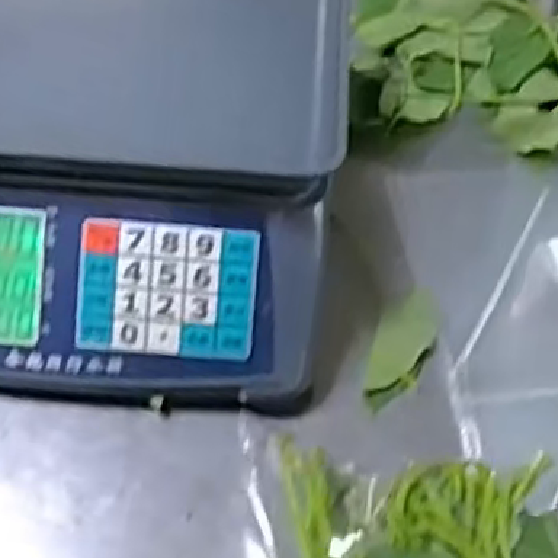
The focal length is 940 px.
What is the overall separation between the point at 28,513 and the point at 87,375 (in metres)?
0.093

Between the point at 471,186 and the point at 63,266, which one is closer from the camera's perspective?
the point at 63,266

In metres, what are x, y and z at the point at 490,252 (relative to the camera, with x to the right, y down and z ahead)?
(0.154, -0.019, 0.691)

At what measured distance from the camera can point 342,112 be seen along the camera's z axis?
0.593 m

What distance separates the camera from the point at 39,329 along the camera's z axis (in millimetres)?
593

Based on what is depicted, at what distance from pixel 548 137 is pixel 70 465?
17.28 inches

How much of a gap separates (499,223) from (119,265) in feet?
0.954

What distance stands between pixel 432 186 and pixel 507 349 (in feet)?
0.522

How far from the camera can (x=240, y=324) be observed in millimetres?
589

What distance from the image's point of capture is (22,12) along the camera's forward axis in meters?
0.680

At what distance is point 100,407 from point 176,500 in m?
0.082

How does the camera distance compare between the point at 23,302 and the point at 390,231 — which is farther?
the point at 390,231

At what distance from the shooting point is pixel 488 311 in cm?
65.7

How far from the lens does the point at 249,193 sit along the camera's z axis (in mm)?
584

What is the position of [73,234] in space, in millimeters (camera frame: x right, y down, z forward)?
(-129, -27, 590)

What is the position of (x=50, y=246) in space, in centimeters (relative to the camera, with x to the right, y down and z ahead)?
(-14.4, -2.0, 59.1)

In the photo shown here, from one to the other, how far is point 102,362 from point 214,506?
0.378 feet

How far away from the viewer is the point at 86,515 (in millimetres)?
573

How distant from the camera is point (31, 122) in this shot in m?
0.690

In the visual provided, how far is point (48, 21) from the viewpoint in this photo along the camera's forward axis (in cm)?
68.9
